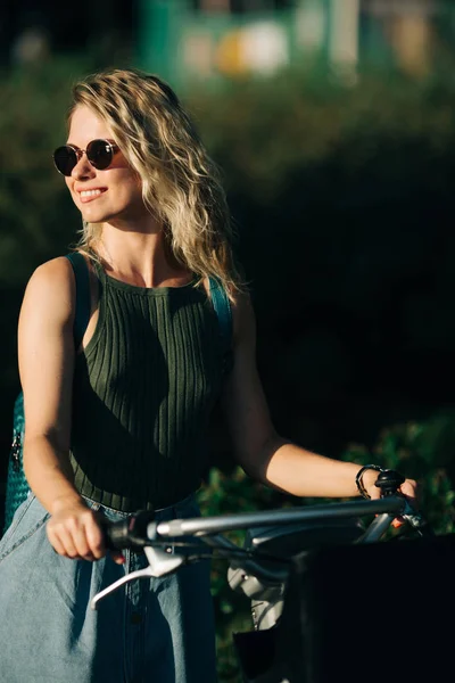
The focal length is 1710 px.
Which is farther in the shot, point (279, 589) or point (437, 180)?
point (437, 180)

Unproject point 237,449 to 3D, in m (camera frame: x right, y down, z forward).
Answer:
(0.02, 0.26, 4.14)

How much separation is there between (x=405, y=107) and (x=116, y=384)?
9.61m

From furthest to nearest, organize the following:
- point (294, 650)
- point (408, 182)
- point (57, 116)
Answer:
point (408, 182)
point (57, 116)
point (294, 650)

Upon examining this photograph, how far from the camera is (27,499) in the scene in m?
3.69

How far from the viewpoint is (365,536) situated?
130 inches

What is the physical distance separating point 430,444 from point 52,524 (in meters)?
3.58

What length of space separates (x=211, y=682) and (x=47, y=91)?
26.4 feet

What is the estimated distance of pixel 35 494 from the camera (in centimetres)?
336

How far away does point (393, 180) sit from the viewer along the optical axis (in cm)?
1229

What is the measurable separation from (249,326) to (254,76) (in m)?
9.69

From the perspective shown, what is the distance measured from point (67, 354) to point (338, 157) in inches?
349

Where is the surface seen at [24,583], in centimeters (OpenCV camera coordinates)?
(-42, 50, 355)

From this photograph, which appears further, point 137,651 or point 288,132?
point 288,132

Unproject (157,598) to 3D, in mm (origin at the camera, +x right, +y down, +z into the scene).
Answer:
(-150, 548, 3650)

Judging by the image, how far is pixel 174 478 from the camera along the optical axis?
147 inches

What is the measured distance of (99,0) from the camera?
2204cm

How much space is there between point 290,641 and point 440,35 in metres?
14.5

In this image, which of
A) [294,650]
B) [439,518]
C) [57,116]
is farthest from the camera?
[57,116]

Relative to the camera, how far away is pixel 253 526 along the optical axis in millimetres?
2988

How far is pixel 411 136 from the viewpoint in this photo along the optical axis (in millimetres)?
12531

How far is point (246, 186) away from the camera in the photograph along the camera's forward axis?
37.7 ft

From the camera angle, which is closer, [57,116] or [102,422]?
[102,422]
